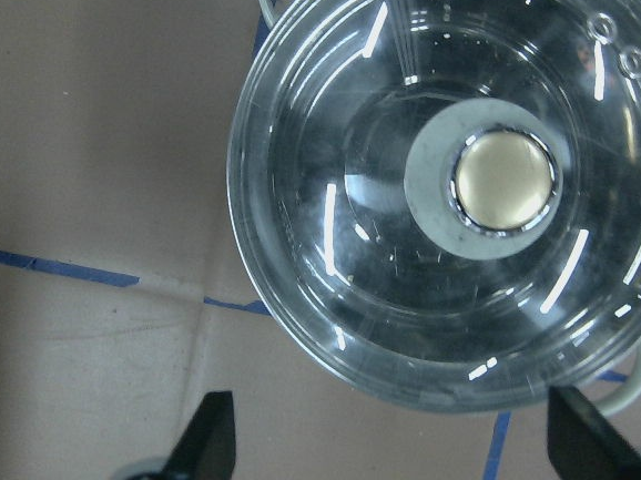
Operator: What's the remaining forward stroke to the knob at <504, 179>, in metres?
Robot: 0.04m more.
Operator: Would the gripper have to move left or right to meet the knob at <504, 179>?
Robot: Right.
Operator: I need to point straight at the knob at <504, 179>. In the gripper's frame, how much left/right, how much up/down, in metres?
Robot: Go 0.05m right and 0.07m up.
